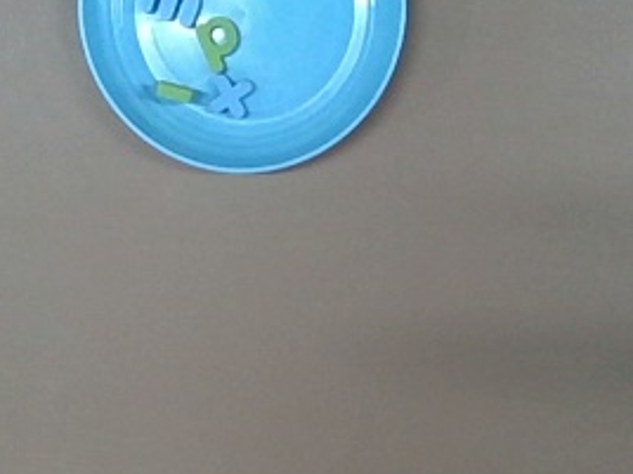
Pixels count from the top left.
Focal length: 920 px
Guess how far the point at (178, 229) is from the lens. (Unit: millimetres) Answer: It's 597 mm away.
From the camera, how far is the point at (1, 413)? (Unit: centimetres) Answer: 61.5 cm from the camera.
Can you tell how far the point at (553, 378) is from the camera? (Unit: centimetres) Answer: Around 61.2 cm.
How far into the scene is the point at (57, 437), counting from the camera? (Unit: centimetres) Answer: It's roughly 61.7 cm from the lens.
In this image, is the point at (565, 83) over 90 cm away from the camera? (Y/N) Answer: N.
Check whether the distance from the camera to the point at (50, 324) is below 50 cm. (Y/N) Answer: N.
